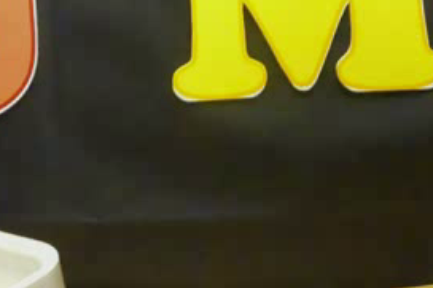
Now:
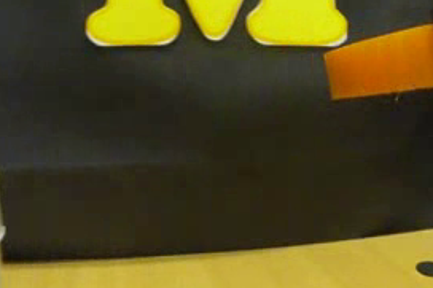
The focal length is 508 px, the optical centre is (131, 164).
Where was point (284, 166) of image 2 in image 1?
[380, 212]
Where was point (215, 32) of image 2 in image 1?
[304, 82]
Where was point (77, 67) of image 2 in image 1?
[167, 122]
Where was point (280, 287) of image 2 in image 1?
out of view
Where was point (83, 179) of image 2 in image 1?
[179, 226]
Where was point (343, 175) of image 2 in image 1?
out of view
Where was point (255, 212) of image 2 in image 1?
[351, 258]
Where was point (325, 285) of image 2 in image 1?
out of view
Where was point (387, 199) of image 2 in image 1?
out of view
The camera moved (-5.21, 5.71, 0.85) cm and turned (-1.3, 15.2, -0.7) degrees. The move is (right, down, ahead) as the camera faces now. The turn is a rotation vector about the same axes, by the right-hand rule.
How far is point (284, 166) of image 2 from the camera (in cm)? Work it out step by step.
In image 1: (380, 212)
Lens distortion: too large to triangulate
Estimated depth: about 67.0 cm
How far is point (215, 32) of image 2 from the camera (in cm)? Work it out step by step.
In image 1: (304, 82)
Lens distortion: too large to triangulate
Estimated depth: about 60.6 cm
